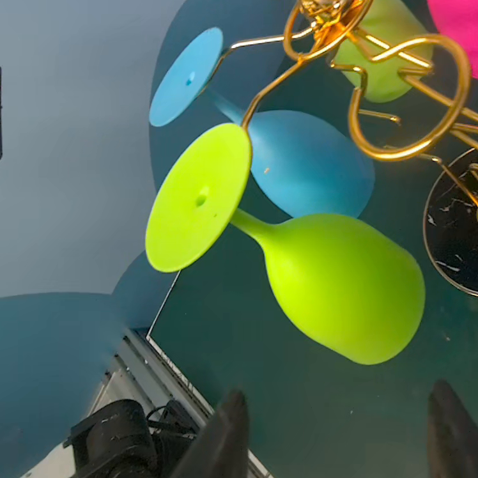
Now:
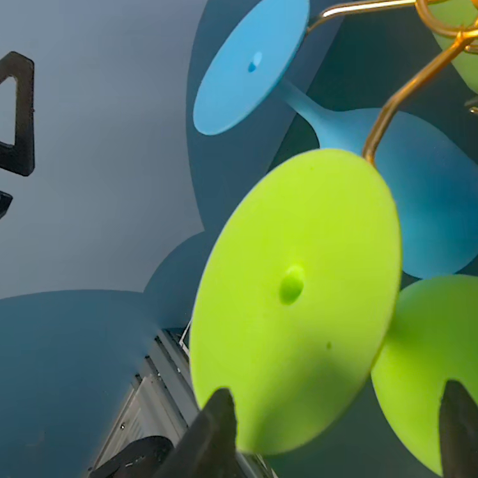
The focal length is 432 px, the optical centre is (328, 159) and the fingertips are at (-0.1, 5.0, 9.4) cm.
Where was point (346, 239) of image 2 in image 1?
[225, 166]
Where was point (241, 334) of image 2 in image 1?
[175, 228]
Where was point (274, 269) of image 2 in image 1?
[193, 192]
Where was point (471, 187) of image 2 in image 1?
[352, 163]
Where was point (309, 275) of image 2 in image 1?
[210, 190]
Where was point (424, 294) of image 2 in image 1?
[297, 220]
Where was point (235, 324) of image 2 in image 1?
[170, 225]
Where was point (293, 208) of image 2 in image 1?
[202, 159]
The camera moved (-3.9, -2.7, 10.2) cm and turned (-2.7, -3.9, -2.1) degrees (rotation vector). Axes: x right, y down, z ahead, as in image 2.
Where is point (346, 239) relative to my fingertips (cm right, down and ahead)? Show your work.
Same point in image 1: (225, 166)
Lens distortion: small
Without the rotation = (225, 166) rotated by (2.7, 3.9, 2.1) degrees = (256, 142)
Shift in y = 142 - 239 = -97 px
Pixels from centre = 142 - 159 = -17 px
Depth = (focal length * move down - pixels from centre * move ahead) / shift = (432 * (-2.7) - (-17) * 10.2) / (-97) = (-1166.4 - (-173.4)) / (-97) = -993 / (-97) = 10.2 cm
Right of the camera = (x - centre x) * depth / focal length = (346 - 328) * 10.2 / 432 = 0.4 cm
Down from the camera = (y - centre y) * depth / focal length = (239 - 159) * 10.2 / 432 = 1.9 cm
Offset = (right, down, depth) - fingertips = (0.4, 1.9, 10.2) - (-0.1, 5.0, 9.4) = (0.5, -3.1, 0.8) cm
Between the fingers? no
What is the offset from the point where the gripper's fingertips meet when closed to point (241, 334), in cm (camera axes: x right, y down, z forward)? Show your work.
Same point in image 1: (175, 228)
Lens distortion: small
Without the rotation = (175, 228) rotated by (2.7, 3.9, 2.1) degrees = (206, 201)
Shift in y = 201 - 334 = -133 px
Pixels from centre = 201 - 159 = 42 px
Depth = (focal length * move down - pixels from centre * move ahead) / shift = (432 * (-2.7) - 42 * 10.2) / (-133) = (-1166.4 - 428.4) / (-133) = -1594.8 / (-133) = 12.0 cm
Right of the camera ~ -2.4 cm
Down from the camera ~ 4.6 cm
Offset = (right, down, depth) - fingertips = (-2.4, 4.6, 12.0) - (-0.1, 5.0, 9.4) = (-2.3, -0.4, 2.6) cm
Between the fingers? no
